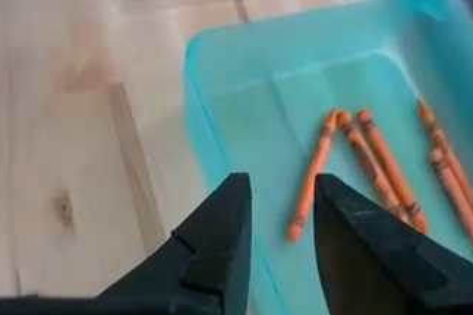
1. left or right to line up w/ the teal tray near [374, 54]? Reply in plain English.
It's right for the teal tray.
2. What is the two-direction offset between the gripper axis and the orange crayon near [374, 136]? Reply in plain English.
The gripper should go 73 mm right and 63 mm down.
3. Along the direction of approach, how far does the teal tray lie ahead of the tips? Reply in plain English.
About 244 mm, forward only.
